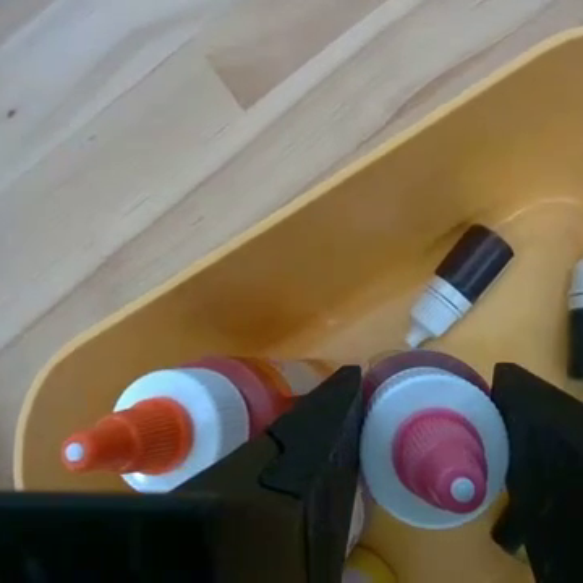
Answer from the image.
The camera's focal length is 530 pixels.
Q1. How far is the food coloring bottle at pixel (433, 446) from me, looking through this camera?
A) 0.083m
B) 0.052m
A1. A)

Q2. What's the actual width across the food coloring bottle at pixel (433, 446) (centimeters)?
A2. 2.5cm.

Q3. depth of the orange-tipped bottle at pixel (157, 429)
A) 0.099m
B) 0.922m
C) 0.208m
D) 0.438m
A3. A)

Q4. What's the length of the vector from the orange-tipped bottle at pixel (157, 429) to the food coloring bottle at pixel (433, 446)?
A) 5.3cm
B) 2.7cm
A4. A)

